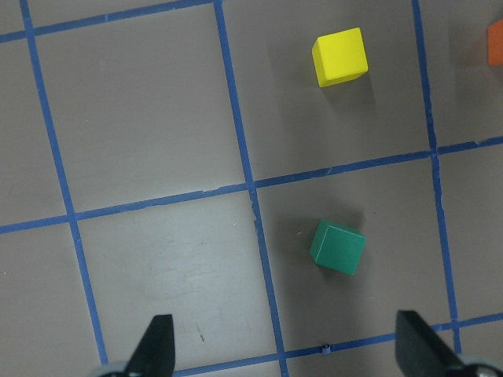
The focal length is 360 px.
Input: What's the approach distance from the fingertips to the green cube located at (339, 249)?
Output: Looks like 26.9 cm.
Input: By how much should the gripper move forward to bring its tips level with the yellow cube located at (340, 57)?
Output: Around 27.2 cm to go.
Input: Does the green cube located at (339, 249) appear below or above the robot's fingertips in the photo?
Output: In the photo, the green cube located at (339, 249) is above the robot's fingertips.
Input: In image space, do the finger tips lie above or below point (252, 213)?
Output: The finger tips appear below point (252, 213) in the picture.
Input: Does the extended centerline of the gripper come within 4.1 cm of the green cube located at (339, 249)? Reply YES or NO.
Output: NO
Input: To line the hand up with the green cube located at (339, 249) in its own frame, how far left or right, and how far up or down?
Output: You'd move 8.9 cm to the right and 4.2 cm down.
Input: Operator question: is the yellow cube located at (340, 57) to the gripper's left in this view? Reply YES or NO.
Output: NO
